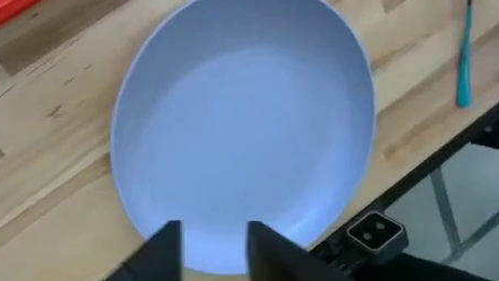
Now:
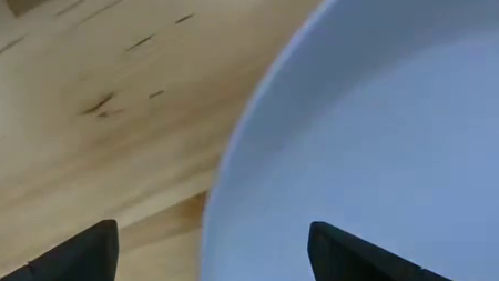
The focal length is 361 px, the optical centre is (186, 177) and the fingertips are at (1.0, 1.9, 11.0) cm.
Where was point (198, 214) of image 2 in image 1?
[111, 163]
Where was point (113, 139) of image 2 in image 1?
[63, 127]
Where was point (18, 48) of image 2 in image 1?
[13, 90]
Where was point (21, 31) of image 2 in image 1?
[14, 82]
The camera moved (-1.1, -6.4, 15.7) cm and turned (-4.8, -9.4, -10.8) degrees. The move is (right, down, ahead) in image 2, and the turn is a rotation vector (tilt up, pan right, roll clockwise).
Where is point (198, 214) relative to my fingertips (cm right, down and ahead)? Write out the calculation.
Same point in image 1: (111, 163)
Lens distortion: small
Without the rotation = (111, 163) rotated by (4.8, 9.4, 10.8) degrees = (177, 125)
Disparity in y = 125 - 214 = -89 px
Pixels from centre = 125 - 177 = -52 px
Depth = (focal length × move down - pixels from centre × move ahead) / disparity = (361 × (-6.4) - (-52) × 15.7) / (-89) = (-2310.4 - (-816.4)) / (-89) = -1494 / (-89) = 16.8 cm
Right of the camera = (x - centre x) × depth / focal length = (198 - 186) × 16.8 / 361 = 0.6 cm
Down from the camera = (y - centre y) × depth / focal length = (214 - 177) × 16.8 / 361 = 1.7 cm
From the fingertips = (right, down, depth) - fingertips = (0.6, 1.7, 16.8) - (1.0, 1.9, 11.0) = (-0.4, -0.2, 5.8) cm
If I closed now, would that point be between the fingertips? no
